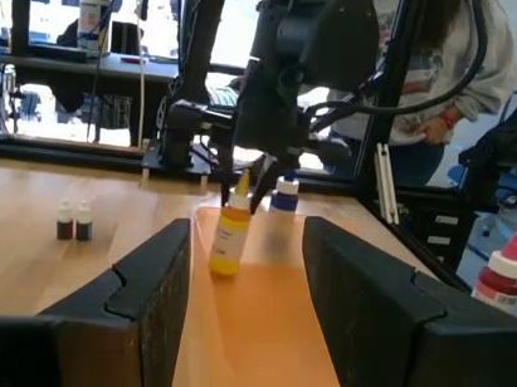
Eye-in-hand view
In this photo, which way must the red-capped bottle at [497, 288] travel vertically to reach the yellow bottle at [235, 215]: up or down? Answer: up
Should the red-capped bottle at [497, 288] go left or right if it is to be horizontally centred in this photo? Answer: left
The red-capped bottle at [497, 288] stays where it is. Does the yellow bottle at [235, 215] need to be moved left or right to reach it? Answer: right
